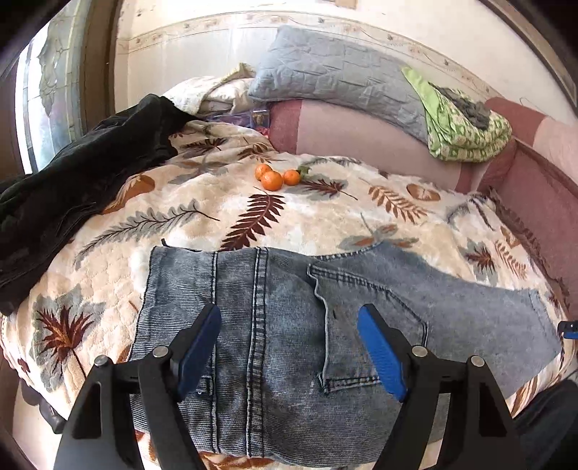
<question>The spot at pixel (102, 302) — depth?
a: 4.2 inches b: 6.6 inches</question>
<answer>b</answer>
<question>checking depth order, the grey pillow at (336, 72) or the leaf-print blanket at (224, 203) nearer the camera?
a: the leaf-print blanket b: the grey pillow</question>
<answer>a</answer>
<question>How far is the grey pillow at (336, 72) from the leaf-print blanket at (224, 203)?
a: 21.4 inches b: 32.8 inches c: 50.3 inches</question>
<answer>a</answer>
<question>the spot at pixel (221, 65) vs the spot at pixel (262, 182), which is further away
a: the spot at pixel (221, 65) b: the spot at pixel (262, 182)</question>
<answer>a</answer>
<question>What is the depth value of the spot at pixel (245, 417)?
a: 4.3 inches b: 9.0 inches c: 2.0 inches</question>
<answer>a</answer>
<question>How much greater is the camera distance to the spot at pixel (251, 101) than to the spot at pixel (133, 132)?
a: 0.9 inches b: 9.4 inches c: 2.0 inches d: 4.3 inches</question>
<answer>b</answer>
<question>The spot at pixel (251, 101) to the spot at pixel (133, 132), how far?
a: 25.1 inches b: 69.0 inches c: 15.1 inches d: 41.6 inches</question>
<answer>c</answer>
